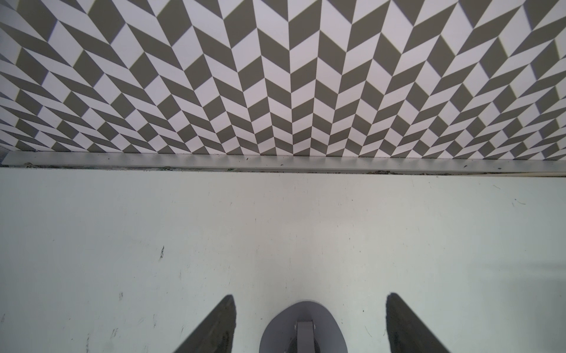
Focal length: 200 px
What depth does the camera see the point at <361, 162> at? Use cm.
30.1cm

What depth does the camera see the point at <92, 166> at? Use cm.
28.2cm

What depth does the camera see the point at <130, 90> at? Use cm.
20.7cm

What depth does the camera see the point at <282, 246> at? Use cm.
23.4cm

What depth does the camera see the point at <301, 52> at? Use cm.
17.6cm

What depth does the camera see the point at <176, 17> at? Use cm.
15.3cm

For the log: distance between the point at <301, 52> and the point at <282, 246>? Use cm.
18.8cm

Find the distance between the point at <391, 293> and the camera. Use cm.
21.9cm

